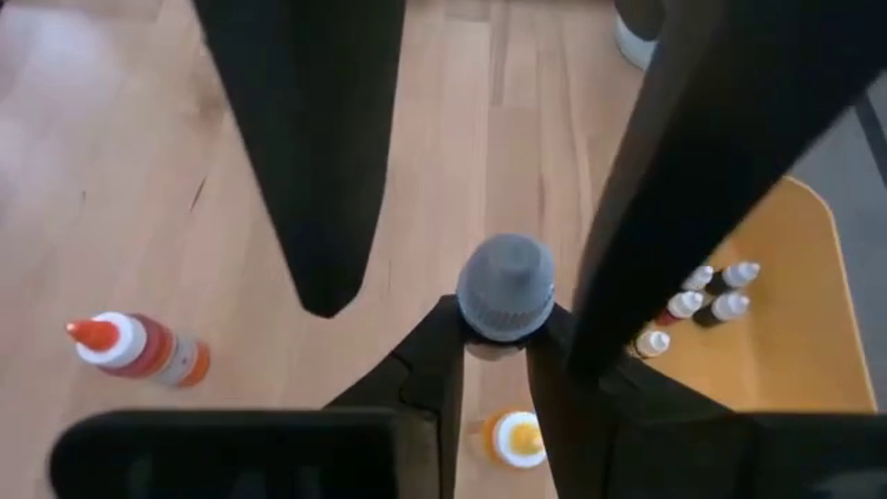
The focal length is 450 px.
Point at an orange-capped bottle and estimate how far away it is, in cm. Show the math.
Position in the image: (516, 437)
Opposite edges: (506, 414), (520, 467)
Size in pixels = √((520 − 506)² + (467 − 414)²) = 55 px
Real size ≈ 2.6 cm
Depth = focal length × real size ÷ size in pixels = 450 × 2.6 ÷ 55 = 21.3 cm
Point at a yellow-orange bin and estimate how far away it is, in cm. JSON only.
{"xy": [790, 277], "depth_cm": 32.9}
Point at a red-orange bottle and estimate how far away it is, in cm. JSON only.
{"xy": [132, 345], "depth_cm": 23.5}
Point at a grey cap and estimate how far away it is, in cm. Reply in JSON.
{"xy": [506, 289], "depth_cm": 7.6}
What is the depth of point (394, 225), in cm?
37.2
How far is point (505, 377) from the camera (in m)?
0.332
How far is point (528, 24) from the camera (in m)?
0.471
